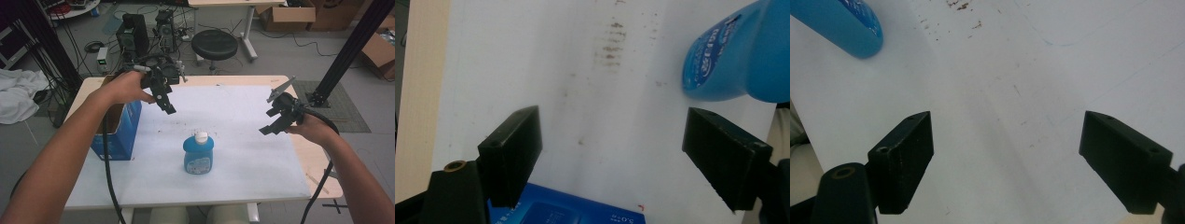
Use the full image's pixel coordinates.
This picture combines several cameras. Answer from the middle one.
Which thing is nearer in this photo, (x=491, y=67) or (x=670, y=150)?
(x=670, y=150)

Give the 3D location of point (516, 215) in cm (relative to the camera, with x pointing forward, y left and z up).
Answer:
(23.9, 9.0, -12.3)

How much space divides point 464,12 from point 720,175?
0.390 m

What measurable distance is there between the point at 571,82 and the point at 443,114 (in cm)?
22.4

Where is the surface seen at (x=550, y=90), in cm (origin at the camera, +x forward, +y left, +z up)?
(30.7, 6.3, 3.3)

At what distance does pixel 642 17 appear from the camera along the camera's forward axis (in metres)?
0.284

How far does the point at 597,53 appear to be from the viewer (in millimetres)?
295

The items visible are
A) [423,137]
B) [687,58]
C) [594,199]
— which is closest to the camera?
[687,58]

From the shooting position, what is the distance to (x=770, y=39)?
0.416ft

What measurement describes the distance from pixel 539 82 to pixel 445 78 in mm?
159

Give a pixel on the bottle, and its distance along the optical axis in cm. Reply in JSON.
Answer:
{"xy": [739, 51], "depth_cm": 15.6}

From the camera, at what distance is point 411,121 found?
362mm

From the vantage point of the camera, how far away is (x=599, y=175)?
0.307 meters

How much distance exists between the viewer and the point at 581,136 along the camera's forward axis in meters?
0.307

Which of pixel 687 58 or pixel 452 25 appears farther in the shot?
pixel 452 25

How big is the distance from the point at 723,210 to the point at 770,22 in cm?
27.0

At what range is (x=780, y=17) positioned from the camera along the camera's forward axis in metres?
0.123

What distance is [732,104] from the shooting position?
279 millimetres
